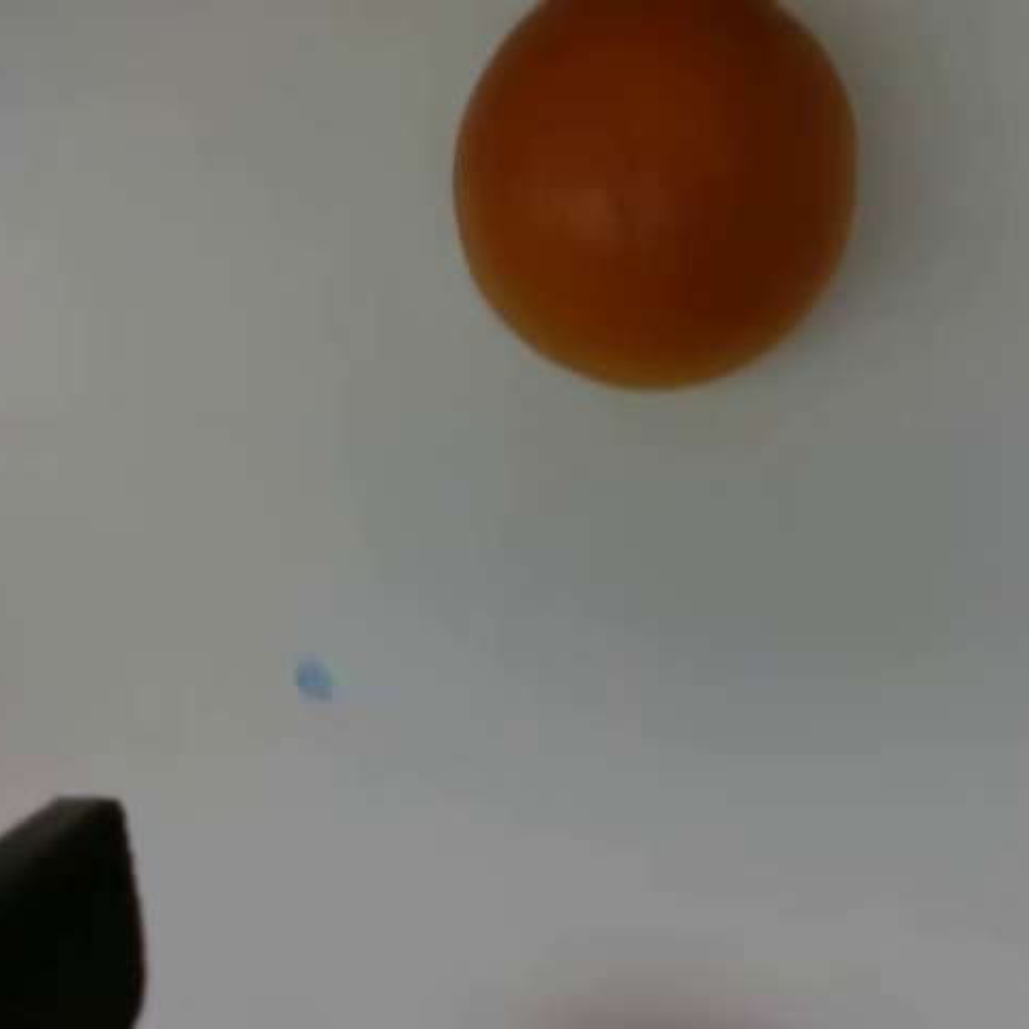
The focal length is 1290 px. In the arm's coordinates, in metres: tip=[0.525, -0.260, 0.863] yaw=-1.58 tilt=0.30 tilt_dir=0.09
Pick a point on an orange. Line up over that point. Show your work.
Orange: at (654, 194)
Where the gripper would land: (648, 616)
Offset right in the picture ≈ 0.001 m
Offset up in the picture ≈ 0.073 m
Picture right, in the arm's axes = (cos(yaw), sin(yaw)) = (cos(-1.58), sin(-1.58)) = (-0.009, -1.000)
Picture up, in the arm's axes = (-sin(yaw), cos(yaw)) = (1.000, -0.009)
Move = offset right · picture right + offset up · picture up = 0.001 · (-0.009, -1.000) + 0.073 · (1.000, -0.009) = (0.073, -0.002) m
Goal = tip + move = (0.525, -0.260) + (0.073, -0.002) = (0.598, -0.262) m
Distance to move = √(0.073² + (-0.002)²) = 0.073 m
Already lined up (within 0.02 m)? 0.073 ≥ 0.02, so no
